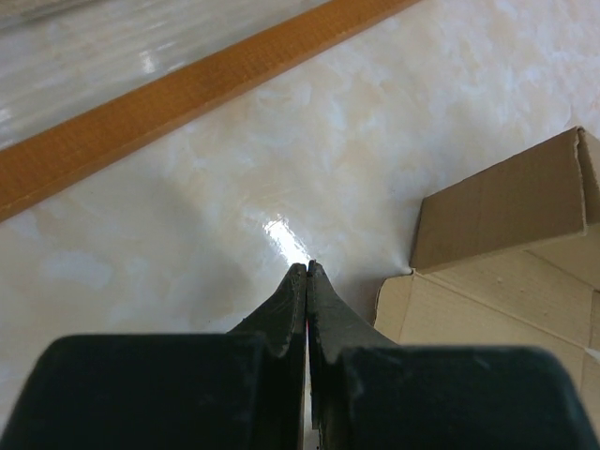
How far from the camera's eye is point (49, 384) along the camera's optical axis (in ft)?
0.104

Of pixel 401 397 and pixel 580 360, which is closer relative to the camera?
pixel 401 397

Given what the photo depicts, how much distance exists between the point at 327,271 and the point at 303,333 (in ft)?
0.383

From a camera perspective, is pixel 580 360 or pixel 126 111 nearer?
pixel 126 111

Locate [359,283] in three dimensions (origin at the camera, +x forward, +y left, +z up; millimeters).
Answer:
(205, -31, -32)

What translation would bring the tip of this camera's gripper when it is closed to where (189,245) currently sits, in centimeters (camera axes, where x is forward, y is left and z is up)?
(2.2, 5.5, 1.0)

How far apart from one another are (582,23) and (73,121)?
16.59 inches

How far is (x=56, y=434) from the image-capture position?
0.096ft

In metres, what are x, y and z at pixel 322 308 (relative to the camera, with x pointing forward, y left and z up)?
(0.095, -0.004, -0.022)

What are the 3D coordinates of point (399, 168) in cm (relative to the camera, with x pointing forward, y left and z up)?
(22.7, -5.9, 3.6)

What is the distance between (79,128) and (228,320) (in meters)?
0.102

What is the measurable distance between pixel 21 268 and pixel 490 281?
0.252 meters

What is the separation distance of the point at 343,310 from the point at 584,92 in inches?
14.10

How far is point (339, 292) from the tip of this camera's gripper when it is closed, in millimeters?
56

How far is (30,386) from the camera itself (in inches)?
1.26

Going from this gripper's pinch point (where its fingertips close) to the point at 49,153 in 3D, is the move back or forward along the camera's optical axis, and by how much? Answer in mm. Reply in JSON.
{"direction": "back", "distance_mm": 18}

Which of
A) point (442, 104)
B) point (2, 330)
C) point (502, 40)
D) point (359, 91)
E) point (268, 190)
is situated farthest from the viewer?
point (502, 40)

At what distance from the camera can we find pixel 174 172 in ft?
0.566

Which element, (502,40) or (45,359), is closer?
(45,359)

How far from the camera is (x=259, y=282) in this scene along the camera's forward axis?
0.598 feet

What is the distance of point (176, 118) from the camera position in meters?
0.152

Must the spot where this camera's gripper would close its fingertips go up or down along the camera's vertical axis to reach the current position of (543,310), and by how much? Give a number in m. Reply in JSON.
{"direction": "down", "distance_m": 0.041}

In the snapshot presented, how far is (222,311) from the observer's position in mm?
174

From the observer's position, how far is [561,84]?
0.309 meters

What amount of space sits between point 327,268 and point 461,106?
156 millimetres

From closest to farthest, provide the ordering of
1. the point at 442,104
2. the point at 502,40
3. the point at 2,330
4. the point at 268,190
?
1. the point at 2,330
2. the point at 268,190
3. the point at 442,104
4. the point at 502,40

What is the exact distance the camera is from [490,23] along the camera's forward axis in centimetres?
28.1
